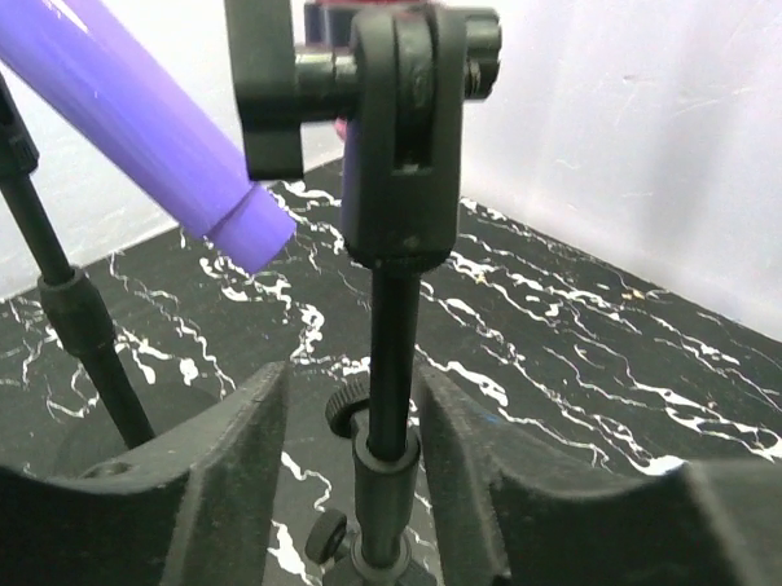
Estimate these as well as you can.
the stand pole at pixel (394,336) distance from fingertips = 45 mm
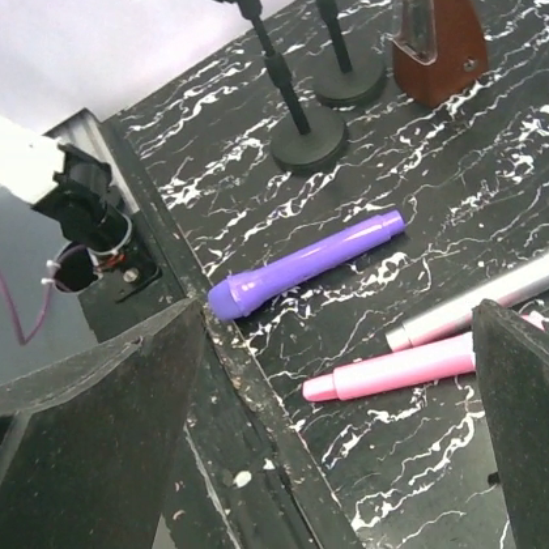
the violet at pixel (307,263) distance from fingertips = 421 mm
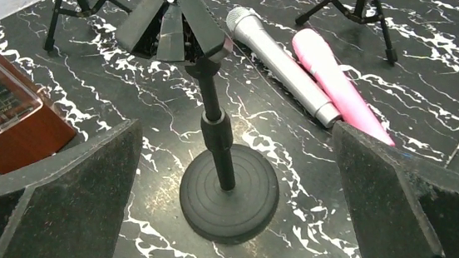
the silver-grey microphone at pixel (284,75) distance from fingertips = 297 mm
